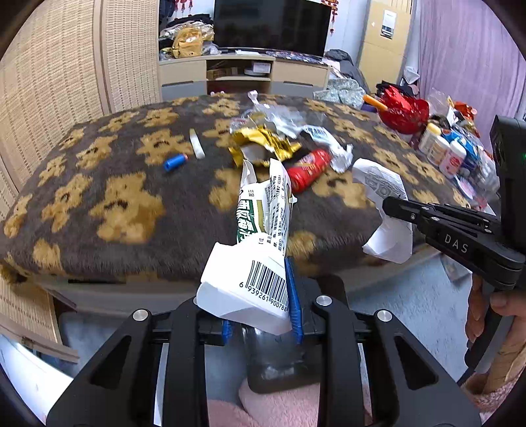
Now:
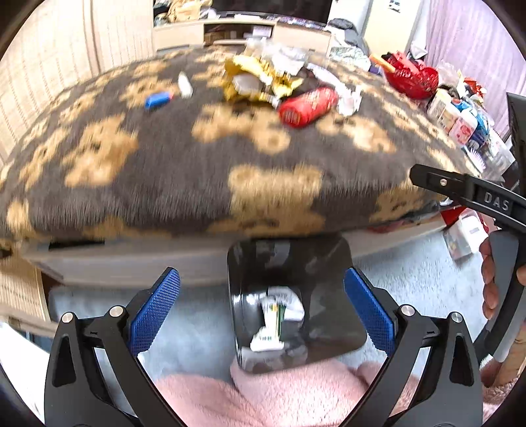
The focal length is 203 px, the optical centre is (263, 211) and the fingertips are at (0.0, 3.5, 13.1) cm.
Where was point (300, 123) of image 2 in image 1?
[298, 189]
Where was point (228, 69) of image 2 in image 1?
[236, 138]
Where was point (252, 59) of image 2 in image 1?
[257, 132]
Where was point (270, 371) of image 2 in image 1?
[275, 392]
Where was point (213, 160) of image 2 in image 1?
[230, 228]
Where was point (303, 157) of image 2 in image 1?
[300, 223]
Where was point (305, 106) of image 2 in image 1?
[303, 173]
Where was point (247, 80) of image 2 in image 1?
[253, 150]
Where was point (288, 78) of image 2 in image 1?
[288, 142]
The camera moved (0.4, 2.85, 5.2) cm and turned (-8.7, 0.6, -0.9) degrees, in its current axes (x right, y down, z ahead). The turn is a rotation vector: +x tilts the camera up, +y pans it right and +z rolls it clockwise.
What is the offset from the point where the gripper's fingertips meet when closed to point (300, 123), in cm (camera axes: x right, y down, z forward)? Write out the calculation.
In image 1: (298, 189)
Lens distortion: too large to triangulate
Depth ≈ 20.0 cm
Right of the camera ≈ 3.9 cm
Down from the camera ≈ -9.4 cm
From the fingertips = (right, down, depth) - fingertips = (3.9, -9.4, 20.0) - (0.0, 3.5, 13.1) = (3.9, -12.9, 6.9) cm
Between the fingers? no
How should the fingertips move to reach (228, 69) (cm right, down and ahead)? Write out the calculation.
In image 1: (236, 138)
Lens distortion: too large to triangulate
Depth ≈ 18.7 cm
Right of the camera ≈ -4.0 cm
Down from the camera ≈ -16.2 cm
From the fingertips = (right, down, depth) - fingertips = (-4.0, -16.2, 18.7) - (0.0, 3.5, 13.1) = (-4.0, -19.7, 5.6) cm
Between the fingers? no
